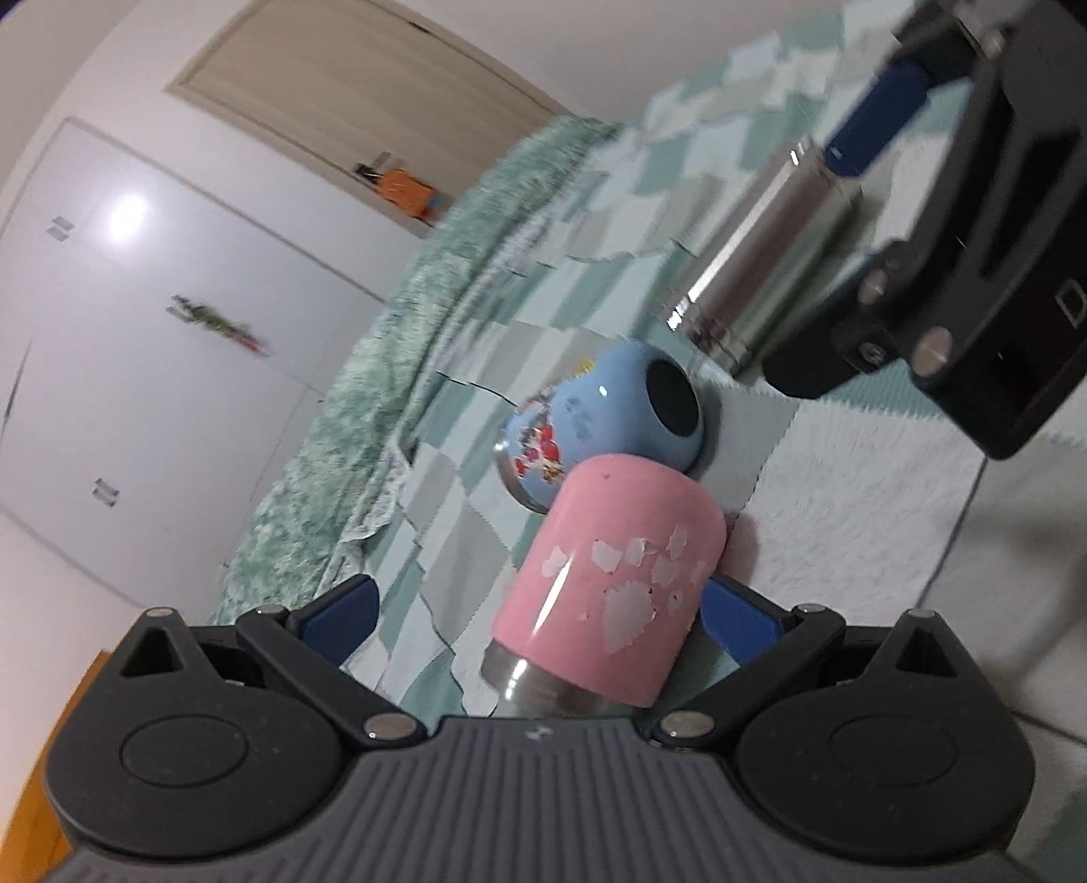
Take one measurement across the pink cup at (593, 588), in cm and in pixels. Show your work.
True size: about 7.7 cm
Edges: (527, 557), (687, 633)
Apparent size = sqrt((687 - 527)^2 + (633 - 557)^2) = 177 px
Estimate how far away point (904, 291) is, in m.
0.06
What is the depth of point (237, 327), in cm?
174.0
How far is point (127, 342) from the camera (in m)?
1.56
